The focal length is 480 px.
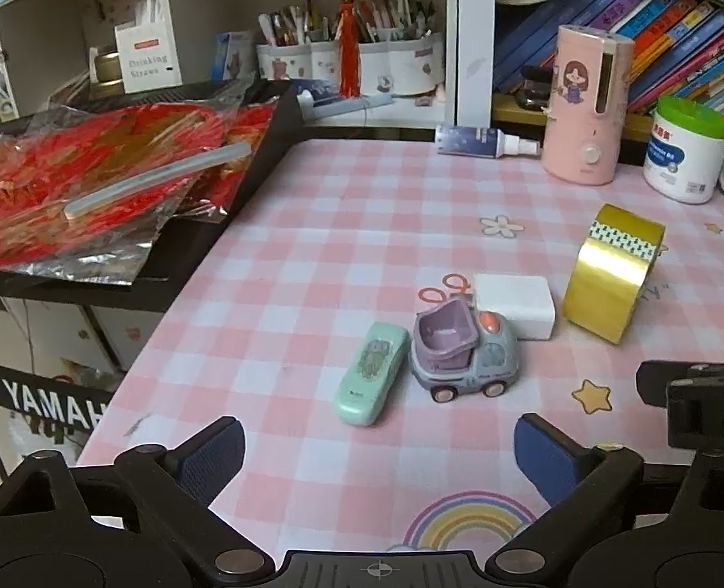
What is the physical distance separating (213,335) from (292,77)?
1.714ft

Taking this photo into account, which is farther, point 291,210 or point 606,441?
point 291,210

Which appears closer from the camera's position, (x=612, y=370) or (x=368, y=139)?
(x=612, y=370)

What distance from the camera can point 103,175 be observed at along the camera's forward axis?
0.423 m

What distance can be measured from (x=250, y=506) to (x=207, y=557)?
17.9 centimetres

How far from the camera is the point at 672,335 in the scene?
292 mm

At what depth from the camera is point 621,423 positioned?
9.53 inches

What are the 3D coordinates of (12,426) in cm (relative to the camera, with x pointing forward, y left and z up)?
(94.3, 88.8, -32.4)

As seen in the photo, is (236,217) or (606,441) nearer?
(606,441)

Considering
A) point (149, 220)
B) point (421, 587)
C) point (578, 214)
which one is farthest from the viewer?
point (578, 214)

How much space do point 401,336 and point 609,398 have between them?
133 millimetres

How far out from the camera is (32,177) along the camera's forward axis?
44.7 centimetres

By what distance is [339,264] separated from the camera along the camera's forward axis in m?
0.373

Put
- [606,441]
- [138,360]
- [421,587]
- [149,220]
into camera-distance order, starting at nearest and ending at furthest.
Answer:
[421,587], [606,441], [138,360], [149,220]

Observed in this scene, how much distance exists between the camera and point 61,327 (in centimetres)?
103.5

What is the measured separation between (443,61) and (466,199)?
347 mm

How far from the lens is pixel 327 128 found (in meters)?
0.618

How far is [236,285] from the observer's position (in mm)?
361

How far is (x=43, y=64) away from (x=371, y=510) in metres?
0.988

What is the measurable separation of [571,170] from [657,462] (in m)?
0.336

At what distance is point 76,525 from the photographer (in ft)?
0.201

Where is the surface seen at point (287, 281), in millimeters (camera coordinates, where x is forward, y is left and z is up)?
(361, 56, 9)

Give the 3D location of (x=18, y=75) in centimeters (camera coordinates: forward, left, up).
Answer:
(66.4, 65.3, 41.5)
